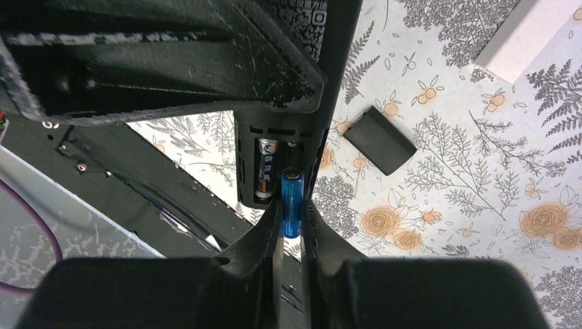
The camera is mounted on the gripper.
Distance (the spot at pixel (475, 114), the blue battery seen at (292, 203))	22.9 centimetres.
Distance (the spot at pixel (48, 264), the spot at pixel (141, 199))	19.9 centimetres.
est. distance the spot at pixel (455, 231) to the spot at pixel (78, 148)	42.5 centimetres.
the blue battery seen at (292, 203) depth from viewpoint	13.2 centimetres.
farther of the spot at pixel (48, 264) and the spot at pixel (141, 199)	The spot at pixel (48, 264).
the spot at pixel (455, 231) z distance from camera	33.1 centimetres.
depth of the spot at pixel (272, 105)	9.7 centimetres.
